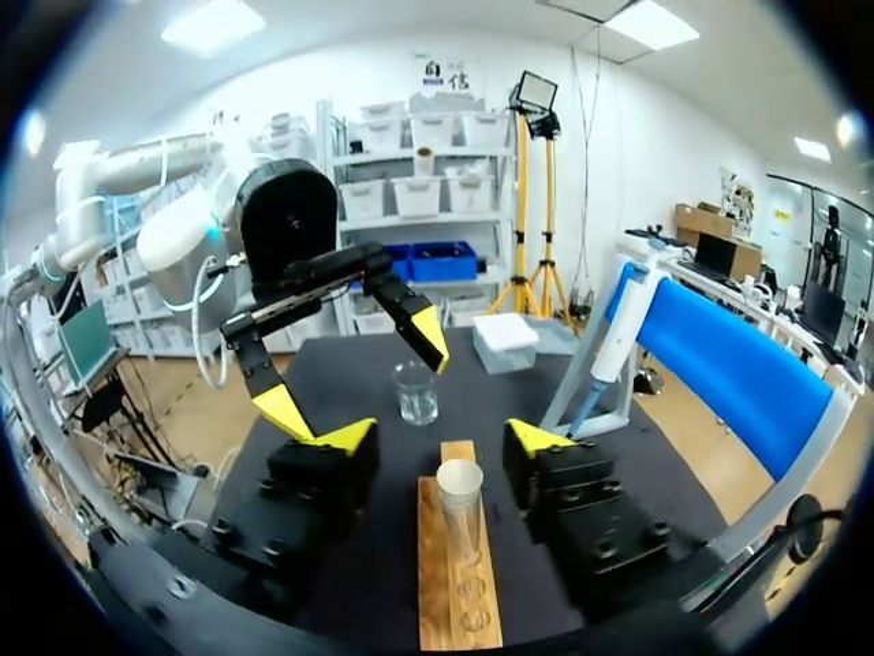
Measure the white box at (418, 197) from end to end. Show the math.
True size ≈ 24.7 cm
Edge pixels: (396, 197), (439, 197)
Apparent size = 439 − 396 = 43 px
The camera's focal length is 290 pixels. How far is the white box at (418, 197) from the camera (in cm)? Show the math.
Distance = focal length × true size ÷ apparent size = 290 × 24.7 ÷ 43 = 166.6 cm
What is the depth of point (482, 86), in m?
1.740
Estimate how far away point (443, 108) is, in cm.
181.0
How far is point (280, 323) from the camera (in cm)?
18.1
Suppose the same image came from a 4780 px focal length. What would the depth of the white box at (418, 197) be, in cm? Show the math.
Distance = focal length × true size ÷ apparent size = 4780 × 24.7 ÷ 43 = 2745.7 cm
